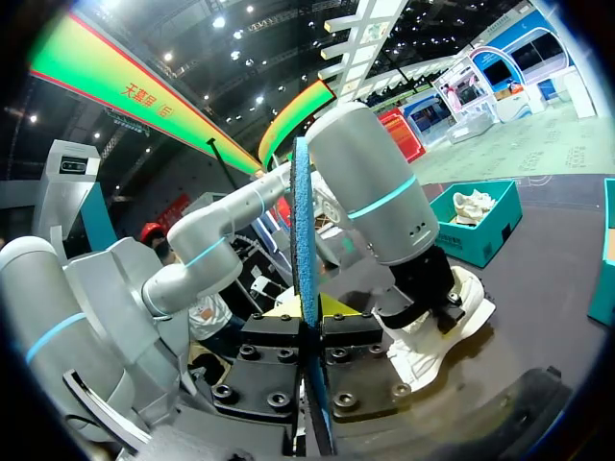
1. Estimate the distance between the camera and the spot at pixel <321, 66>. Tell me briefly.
I'd estimate 6019 mm.
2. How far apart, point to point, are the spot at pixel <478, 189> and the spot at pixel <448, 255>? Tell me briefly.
About 311 mm, straight-line.
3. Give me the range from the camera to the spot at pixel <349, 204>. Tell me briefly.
The camera is 223 mm from the spot at pixel <349, 204>.
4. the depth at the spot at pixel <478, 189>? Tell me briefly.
It's 615 mm away.
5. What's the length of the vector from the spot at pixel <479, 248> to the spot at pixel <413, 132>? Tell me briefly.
My estimate is 8092 mm.
